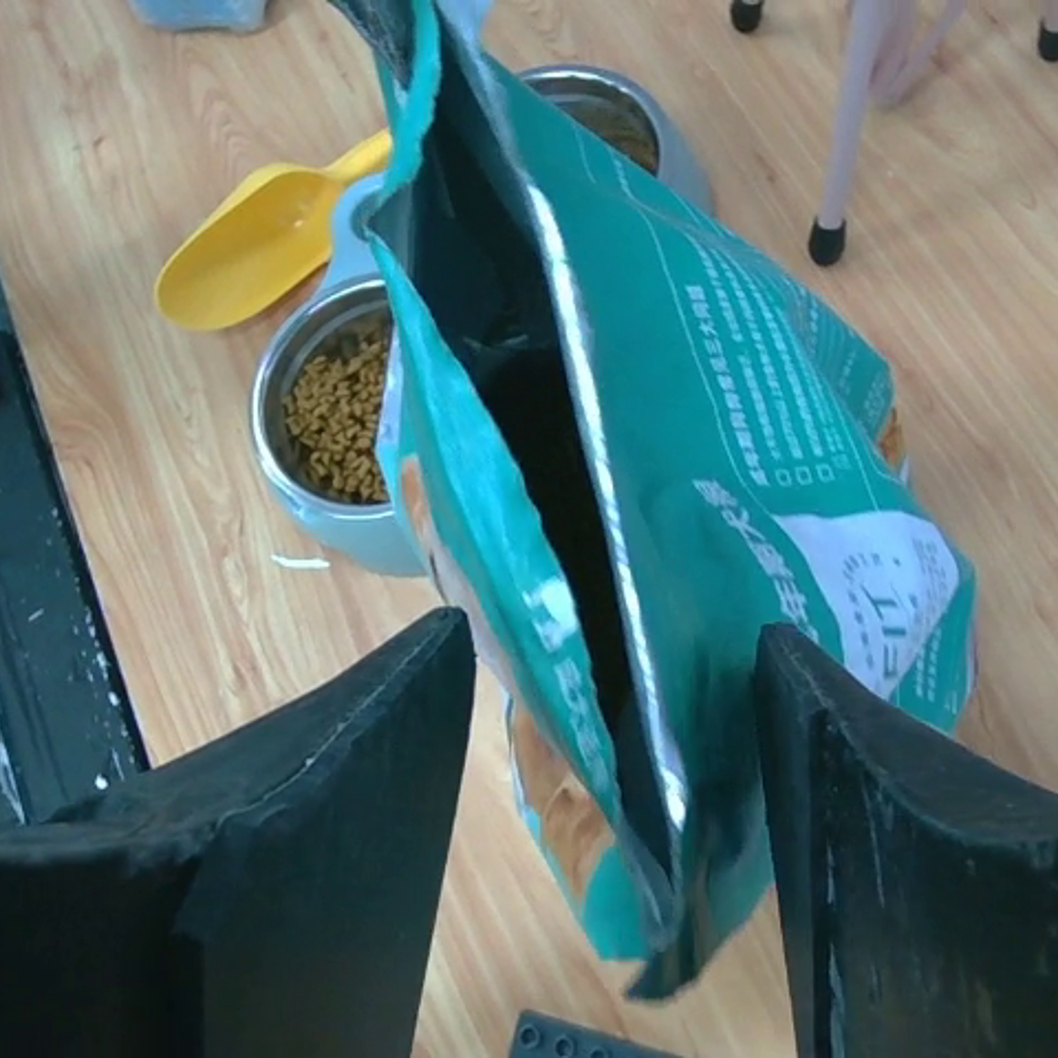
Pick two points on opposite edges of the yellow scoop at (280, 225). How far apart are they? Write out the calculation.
Real size ≈ 15.1 cm
Opposite edges: (181, 325), (367, 139)
Size in pixels = √((367 − 181)² + (325 − 139)²) = 263 px
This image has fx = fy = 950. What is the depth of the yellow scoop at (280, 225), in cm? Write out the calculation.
Distance = focal length × real size ÷ size in pixels = 950 × 15.1 ÷ 263 = 54.5 cm
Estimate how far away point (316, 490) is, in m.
0.488
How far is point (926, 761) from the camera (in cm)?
8.7
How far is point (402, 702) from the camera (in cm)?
11.2
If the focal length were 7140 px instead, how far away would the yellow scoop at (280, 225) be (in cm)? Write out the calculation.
Distance = focal length × real size ÷ size in pixels = 7140 × 15.1 ÷ 263 = 409.9 cm
